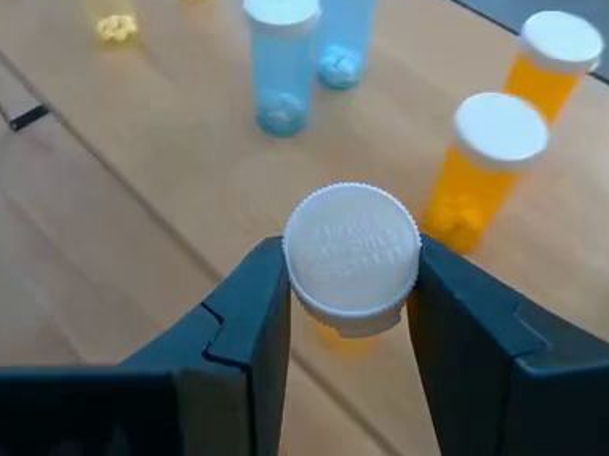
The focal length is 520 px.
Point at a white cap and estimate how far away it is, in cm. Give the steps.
Position in the image: (352, 242)
Edges: (351, 183), (351, 336)
Apparent size = 336 - 183 = 153 px
Real size: about 2.8 cm
Depth = focal length * real size / apparent size = 520 * 2.8 / 153 = 9.5 cm
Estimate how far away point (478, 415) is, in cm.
6.8
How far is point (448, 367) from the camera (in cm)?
7.7
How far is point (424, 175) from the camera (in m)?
0.213
